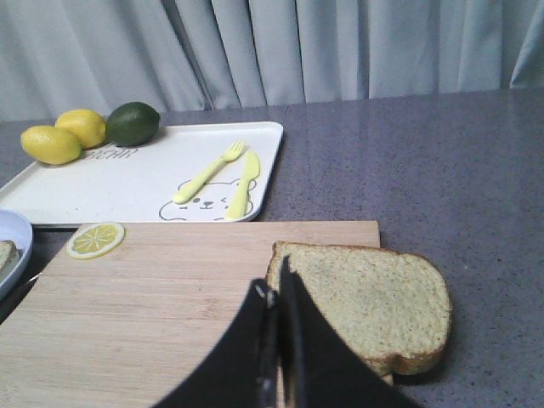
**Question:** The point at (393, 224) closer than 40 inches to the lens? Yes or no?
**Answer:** yes

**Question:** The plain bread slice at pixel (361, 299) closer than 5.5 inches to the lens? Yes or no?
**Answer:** no

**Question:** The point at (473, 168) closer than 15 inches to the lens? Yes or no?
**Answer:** no

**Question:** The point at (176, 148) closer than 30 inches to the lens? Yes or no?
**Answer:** yes

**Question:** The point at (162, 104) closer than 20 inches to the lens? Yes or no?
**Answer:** no

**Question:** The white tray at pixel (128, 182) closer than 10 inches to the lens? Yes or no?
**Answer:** no

